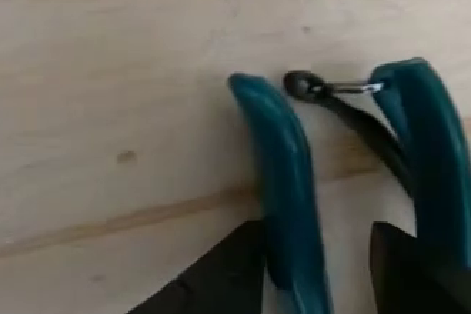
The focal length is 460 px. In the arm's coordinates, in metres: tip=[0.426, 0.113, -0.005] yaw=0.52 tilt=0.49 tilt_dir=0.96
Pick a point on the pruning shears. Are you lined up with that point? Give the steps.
Pruning shears: at (293, 189)
Where the gripper would land: (312, 240)
Offset right in the image ≈ -0.014 m
Offset up in the image ≈ 0.017 m
Image right, in the arm's axes = (cos(yaw), sin(yaw)) = (cos(0.52), sin(0.52)) = (0.868, 0.497)
Image up, in the arm's axes = (-sin(yaw), cos(yaw)) = (-0.497, 0.868)
Move = offset right · image right + offset up · image up = -0.014 · (0.868, 0.497) + 0.017 · (-0.497, 0.868) = (-0.021, 0.008) m
Target = tip + move = (0.426, 0.113) + (-0.021, 0.008) = (0.405, 0.121) m
Distance to move = √((-0.021)² + 0.008²) = 0.022 m
Lined up (within 0.02 m)? 0.022 ≥ 0.02, so no
